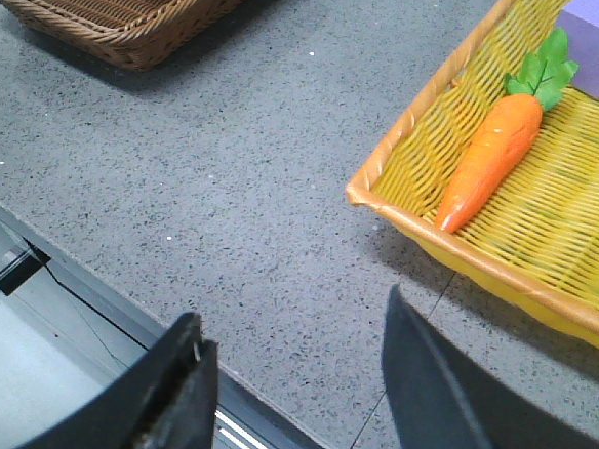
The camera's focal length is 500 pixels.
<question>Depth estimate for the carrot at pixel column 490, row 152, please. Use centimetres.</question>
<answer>35.5cm</answer>
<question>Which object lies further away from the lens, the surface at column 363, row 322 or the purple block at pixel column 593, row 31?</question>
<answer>the purple block at pixel column 593, row 31</answer>
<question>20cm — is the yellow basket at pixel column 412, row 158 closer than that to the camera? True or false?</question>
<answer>false</answer>
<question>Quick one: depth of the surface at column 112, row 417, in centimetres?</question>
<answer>7.3cm</answer>
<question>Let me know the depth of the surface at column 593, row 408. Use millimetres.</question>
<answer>290mm</answer>
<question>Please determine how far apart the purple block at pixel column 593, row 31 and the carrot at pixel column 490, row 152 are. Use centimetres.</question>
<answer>13.7cm</answer>
